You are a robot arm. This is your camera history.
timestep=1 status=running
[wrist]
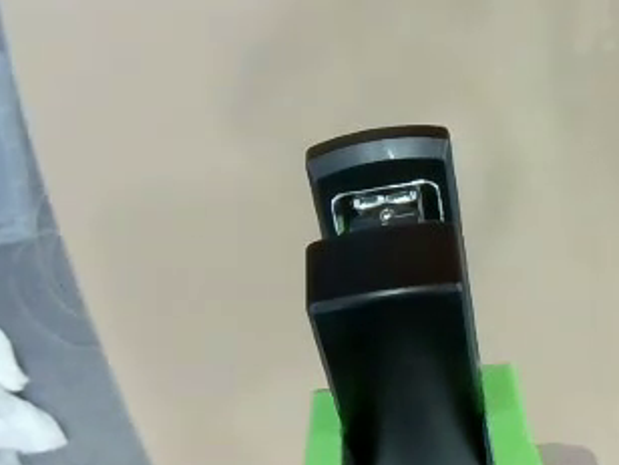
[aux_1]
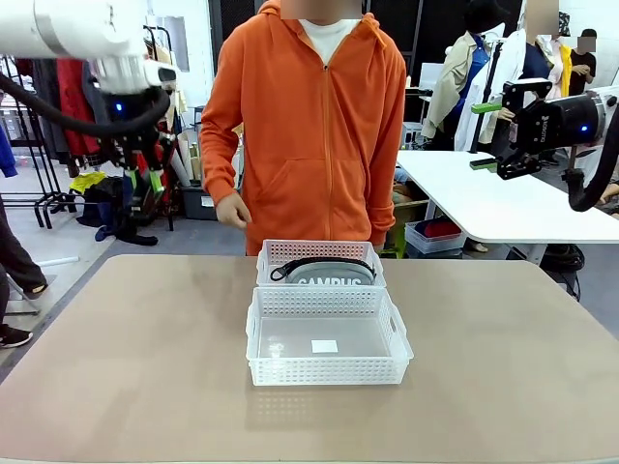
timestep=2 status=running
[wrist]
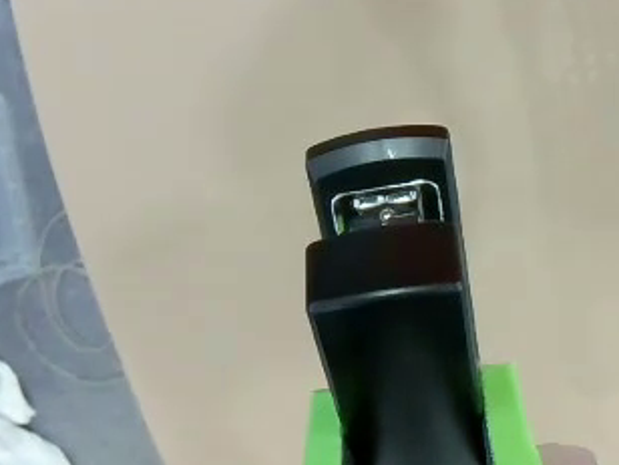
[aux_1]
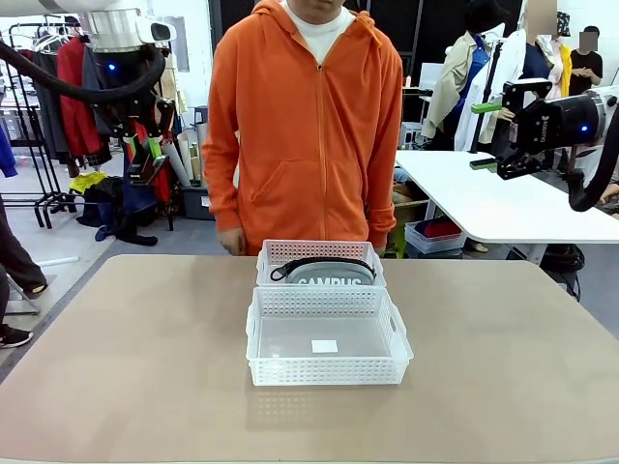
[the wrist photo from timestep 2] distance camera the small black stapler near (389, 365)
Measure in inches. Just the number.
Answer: 5
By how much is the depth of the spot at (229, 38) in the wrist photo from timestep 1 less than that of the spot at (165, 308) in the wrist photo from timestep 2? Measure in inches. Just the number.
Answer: 4
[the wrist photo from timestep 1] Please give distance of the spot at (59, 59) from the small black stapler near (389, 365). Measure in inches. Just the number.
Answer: 15
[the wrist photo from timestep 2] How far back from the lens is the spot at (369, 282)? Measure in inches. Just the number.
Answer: 5
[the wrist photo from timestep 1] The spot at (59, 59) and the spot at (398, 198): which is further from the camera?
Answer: spot at (59, 59)
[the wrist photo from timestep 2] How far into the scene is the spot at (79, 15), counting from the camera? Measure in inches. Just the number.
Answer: 19
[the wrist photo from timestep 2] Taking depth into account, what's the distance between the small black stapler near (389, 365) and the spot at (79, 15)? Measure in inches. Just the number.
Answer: 17
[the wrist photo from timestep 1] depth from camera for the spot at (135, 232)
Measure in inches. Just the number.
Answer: 19
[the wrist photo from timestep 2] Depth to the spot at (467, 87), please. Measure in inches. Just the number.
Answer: 19
